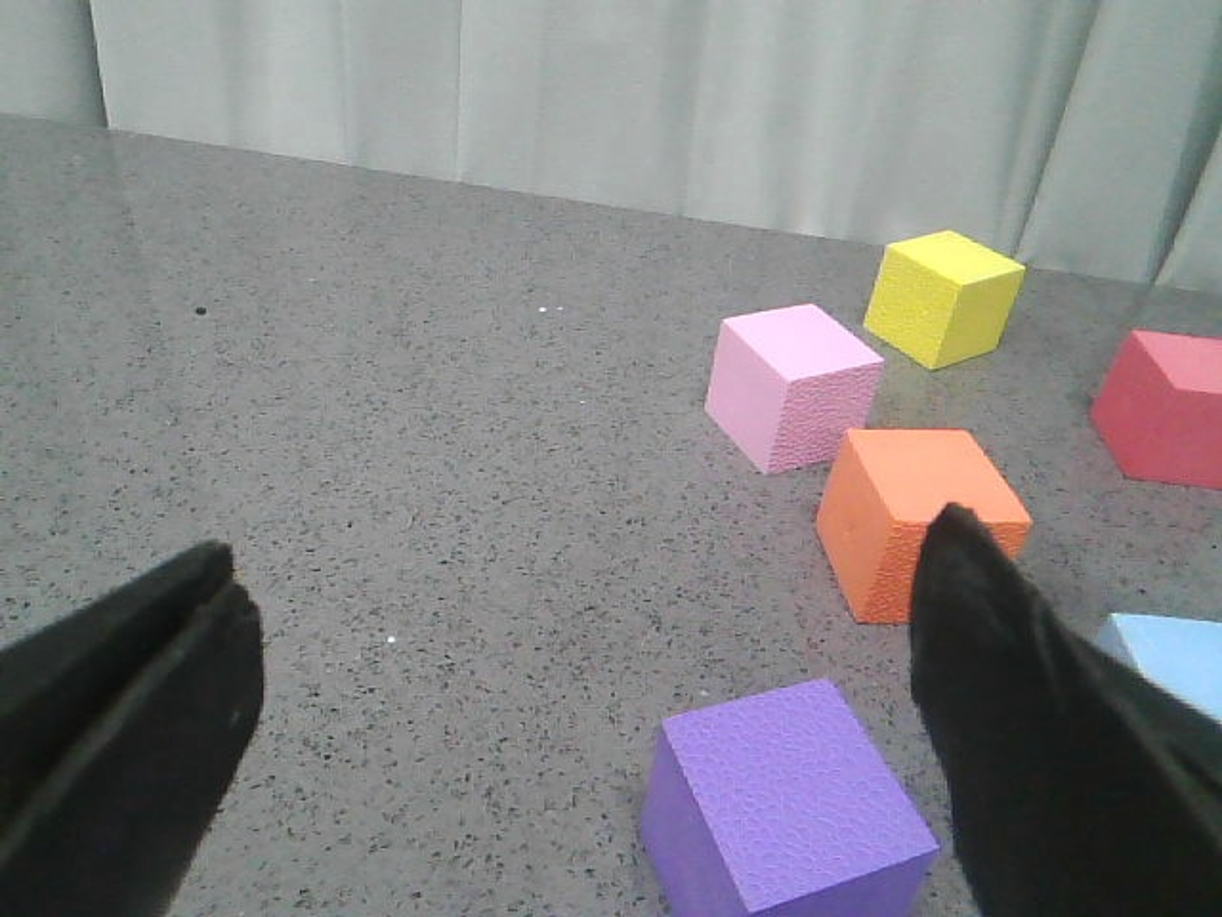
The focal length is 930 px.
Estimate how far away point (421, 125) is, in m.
0.73
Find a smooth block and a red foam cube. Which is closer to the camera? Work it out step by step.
Smooth block: at (778, 816), depth ≈ 26.2 cm
Red foam cube: at (1156, 411), depth ≈ 49.4 cm
Depths: 26.2 < 49.4
Closer to the camera: smooth block
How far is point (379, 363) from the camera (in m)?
0.53
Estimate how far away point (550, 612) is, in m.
0.39
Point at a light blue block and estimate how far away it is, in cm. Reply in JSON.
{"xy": [1173, 650], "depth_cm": 33.0}
